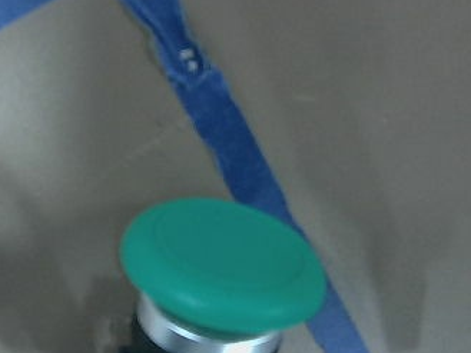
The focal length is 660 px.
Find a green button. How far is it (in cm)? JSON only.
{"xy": [215, 262], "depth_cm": 12.1}
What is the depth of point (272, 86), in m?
0.136
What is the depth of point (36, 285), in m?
0.147
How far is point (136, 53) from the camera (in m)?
0.131
